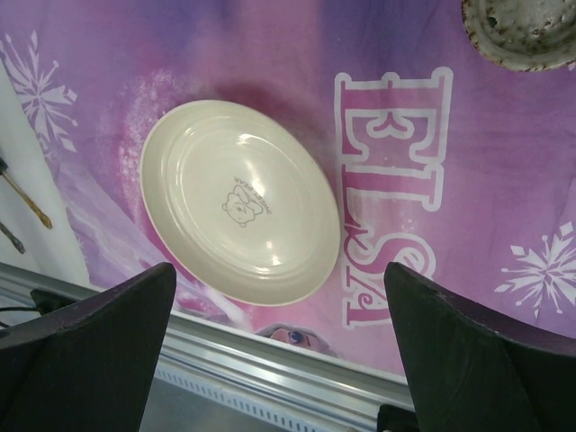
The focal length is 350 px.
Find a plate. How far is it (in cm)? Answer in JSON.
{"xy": [240, 202], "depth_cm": 32.5}
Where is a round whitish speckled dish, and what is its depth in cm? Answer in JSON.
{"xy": [523, 35], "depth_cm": 18.9}
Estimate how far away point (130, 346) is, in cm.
10.5
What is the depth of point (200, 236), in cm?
36.2
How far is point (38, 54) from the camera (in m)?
0.352
